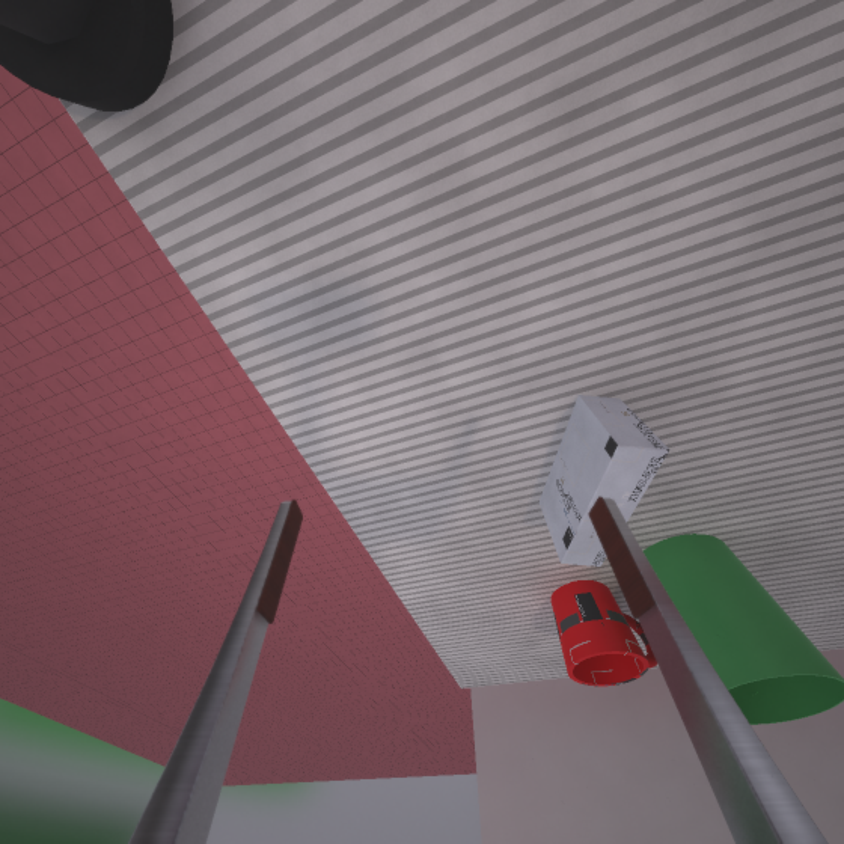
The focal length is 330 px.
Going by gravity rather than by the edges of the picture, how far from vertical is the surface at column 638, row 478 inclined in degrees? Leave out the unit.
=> 90
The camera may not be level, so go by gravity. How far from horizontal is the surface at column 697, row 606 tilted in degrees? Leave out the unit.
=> 90
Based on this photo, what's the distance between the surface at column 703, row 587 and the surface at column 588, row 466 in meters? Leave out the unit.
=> 0.172
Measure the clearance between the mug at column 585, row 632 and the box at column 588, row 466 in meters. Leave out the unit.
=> 0.113
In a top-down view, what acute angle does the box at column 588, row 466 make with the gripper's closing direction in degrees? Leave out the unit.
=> 85
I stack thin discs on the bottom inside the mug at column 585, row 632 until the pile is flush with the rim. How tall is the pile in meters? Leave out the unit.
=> 0.062
